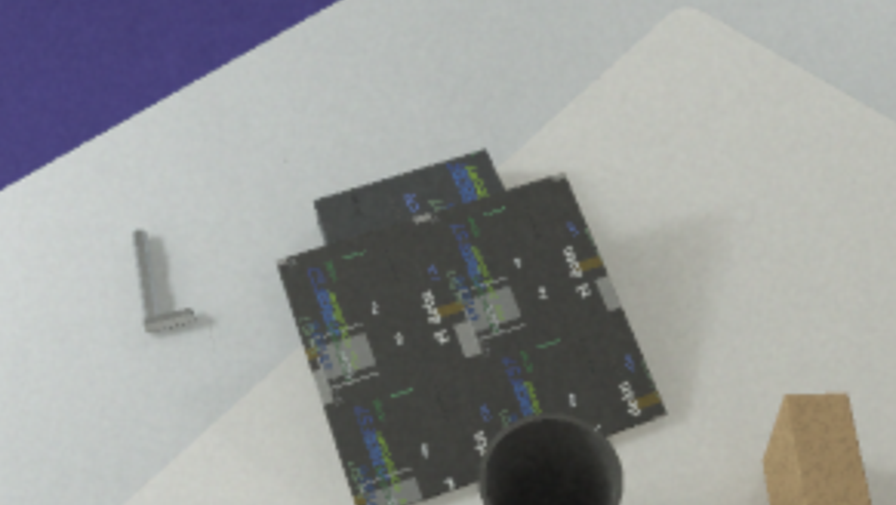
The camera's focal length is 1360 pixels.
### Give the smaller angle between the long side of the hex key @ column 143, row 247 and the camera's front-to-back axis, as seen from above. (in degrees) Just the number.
11

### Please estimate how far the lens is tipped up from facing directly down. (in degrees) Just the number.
35

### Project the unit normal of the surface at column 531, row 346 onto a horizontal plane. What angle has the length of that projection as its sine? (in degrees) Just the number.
13

